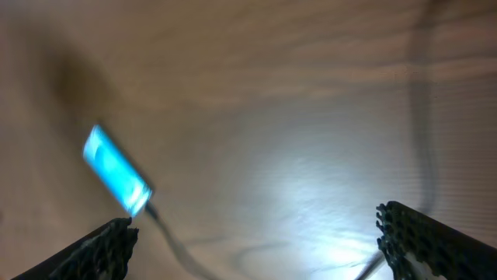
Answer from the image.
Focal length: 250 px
(1) left or right to line up w/ the phone?
Solution: left
(2) Given the gripper's current pointing direction, how far ahead of the fingertips is the phone? No need to be exact. Say it as you would aloud.
Solution: two hundred seventy-five millimetres
